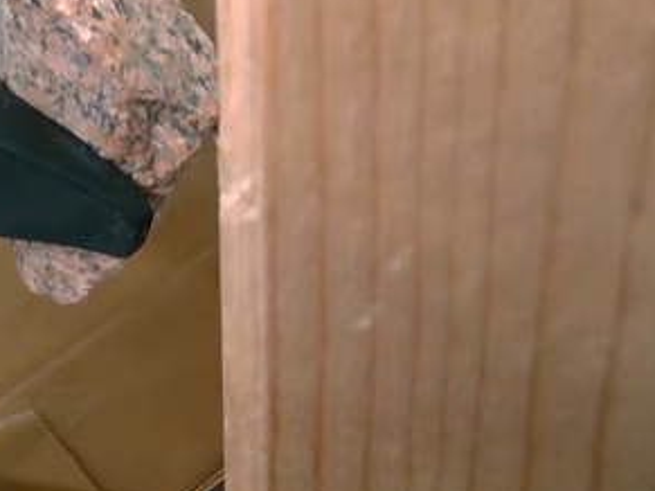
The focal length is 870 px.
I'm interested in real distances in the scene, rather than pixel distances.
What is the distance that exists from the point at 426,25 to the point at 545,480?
0.031m

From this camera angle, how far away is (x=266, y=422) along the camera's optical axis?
6.2 cm

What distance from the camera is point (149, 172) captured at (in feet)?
0.483

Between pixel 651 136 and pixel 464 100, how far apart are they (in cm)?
1.2

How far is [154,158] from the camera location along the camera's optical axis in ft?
0.481

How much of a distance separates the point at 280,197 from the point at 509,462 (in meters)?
0.024

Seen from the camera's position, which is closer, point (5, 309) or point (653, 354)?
point (653, 354)

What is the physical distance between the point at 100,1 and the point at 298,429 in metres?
0.095

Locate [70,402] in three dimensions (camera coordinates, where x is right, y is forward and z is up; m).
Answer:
(-0.078, 0.265, -0.048)

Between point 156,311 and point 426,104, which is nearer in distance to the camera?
point 426,104

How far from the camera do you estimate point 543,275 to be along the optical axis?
5.7 cm

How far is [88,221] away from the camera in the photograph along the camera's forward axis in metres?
0.144

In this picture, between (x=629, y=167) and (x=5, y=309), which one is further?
(x=5, y=309)

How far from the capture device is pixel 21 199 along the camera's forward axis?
14.0 cm

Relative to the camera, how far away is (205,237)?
0.278 meters

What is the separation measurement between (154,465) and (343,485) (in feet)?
0.836

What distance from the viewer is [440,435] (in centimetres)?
6.0

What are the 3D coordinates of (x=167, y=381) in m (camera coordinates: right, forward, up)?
(-0.053, 0.288, -0.045)

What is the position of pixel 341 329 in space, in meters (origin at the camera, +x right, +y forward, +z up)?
(0.001, 0.060, -0.006)

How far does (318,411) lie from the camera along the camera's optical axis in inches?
2.42
